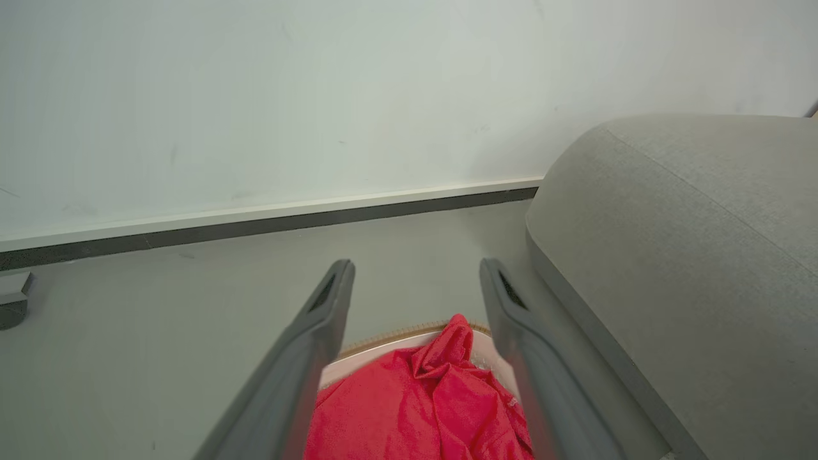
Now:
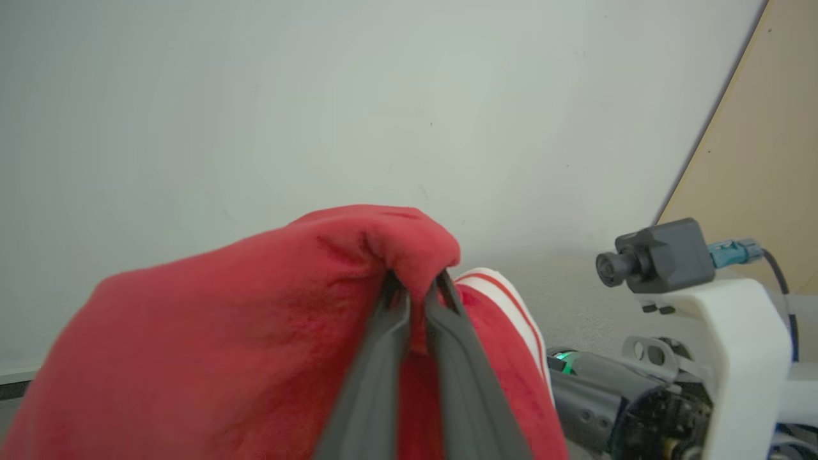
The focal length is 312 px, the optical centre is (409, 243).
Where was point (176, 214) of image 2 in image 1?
[219, 18]
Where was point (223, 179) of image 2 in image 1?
out of view
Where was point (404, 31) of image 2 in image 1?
out of view
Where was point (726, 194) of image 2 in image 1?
out of view
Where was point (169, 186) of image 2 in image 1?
out of view
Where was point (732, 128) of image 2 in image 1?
out of view
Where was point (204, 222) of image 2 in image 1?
[255, 30]
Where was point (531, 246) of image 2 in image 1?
[668, 104]
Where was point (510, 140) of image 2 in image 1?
out of view
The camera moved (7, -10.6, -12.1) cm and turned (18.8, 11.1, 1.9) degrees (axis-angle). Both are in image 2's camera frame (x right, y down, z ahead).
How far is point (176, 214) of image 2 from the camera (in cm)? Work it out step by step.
Same point in image 1: (219, 18)
Lens distortion: too large to triangulate
Depth by eye ≈ 54.1 cm
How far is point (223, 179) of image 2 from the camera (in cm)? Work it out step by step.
Same point in image 1: out of view, so can't triangulate
Depth by eye ≈ 55.3 cm
